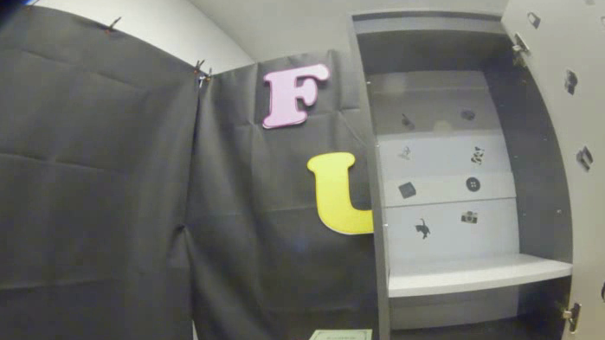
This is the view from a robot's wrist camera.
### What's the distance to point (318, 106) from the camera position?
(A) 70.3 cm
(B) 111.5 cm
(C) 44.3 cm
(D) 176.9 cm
B

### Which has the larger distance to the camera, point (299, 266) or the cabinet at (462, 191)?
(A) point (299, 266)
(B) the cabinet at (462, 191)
A

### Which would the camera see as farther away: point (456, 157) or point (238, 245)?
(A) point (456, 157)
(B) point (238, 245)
B

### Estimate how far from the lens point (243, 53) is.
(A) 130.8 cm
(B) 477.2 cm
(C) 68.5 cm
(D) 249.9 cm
D

